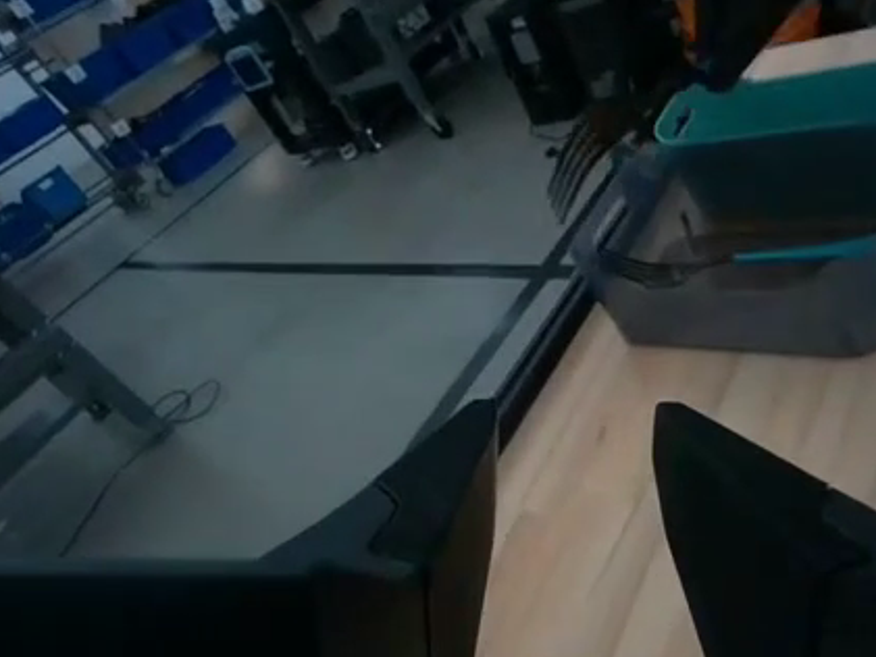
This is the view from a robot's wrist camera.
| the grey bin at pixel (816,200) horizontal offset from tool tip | Right 0.192 m. |
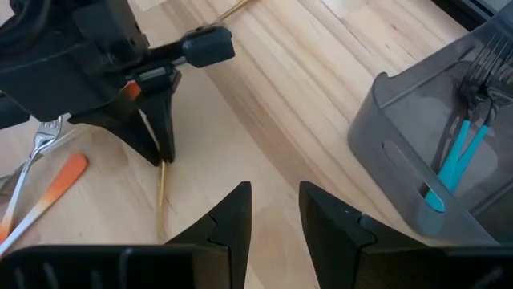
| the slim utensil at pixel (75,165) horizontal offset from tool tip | Left 0.180 m. |
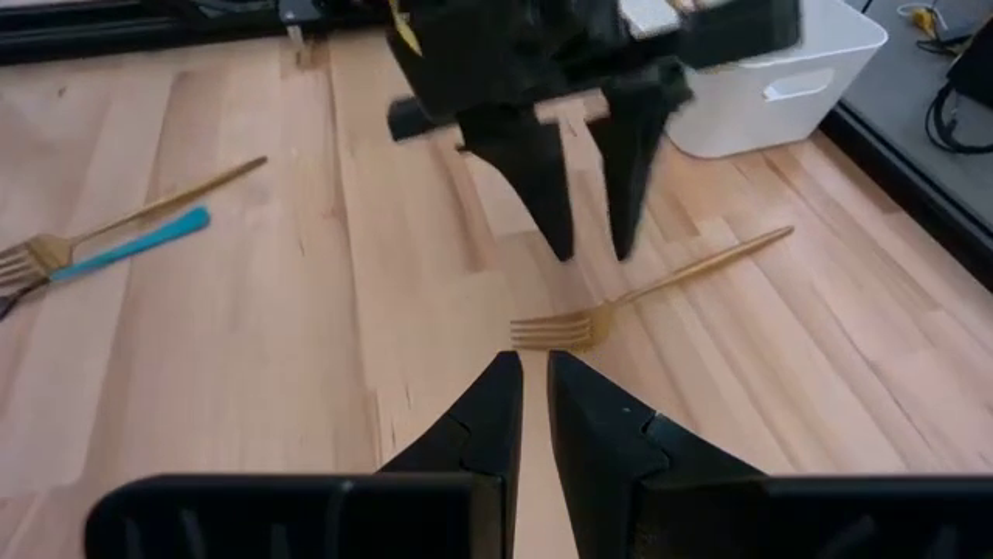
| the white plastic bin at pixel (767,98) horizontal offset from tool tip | Right 0.182 m. |
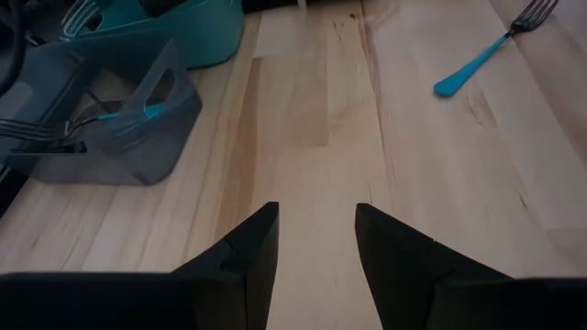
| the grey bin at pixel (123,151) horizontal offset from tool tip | Left 0.152 m. |
